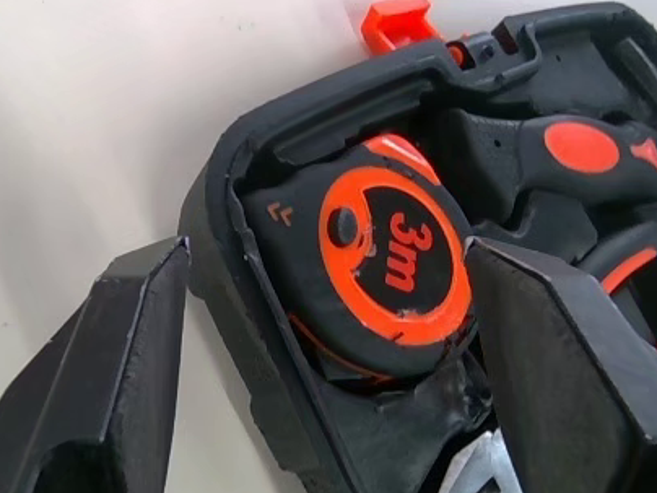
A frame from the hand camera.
The camera sees the tape measure at <392, 254> at a depth of 0.156 meters.
Measured from the camera, the surface at <597, 155> is 0.215 meters away.
The actual distance between the surface at <36, 150> and the tape measure at <392, 254> is close to 0.088 meters.
Weighing the surface at <267, 376> against the surface at <638, 18> for camera distance, the nearer is the surface at <267, 376>.
Behind the surface at <620, 331>, at a greater camera distance, sits the surface at <343, 213>, by 0.078 meters.
The estimated depth of the surface at <36, 150> from the camera is 0.145 meters.
distance from the surface at <343, 213> to the surface at <243, 88> is roughly 0.057 meters
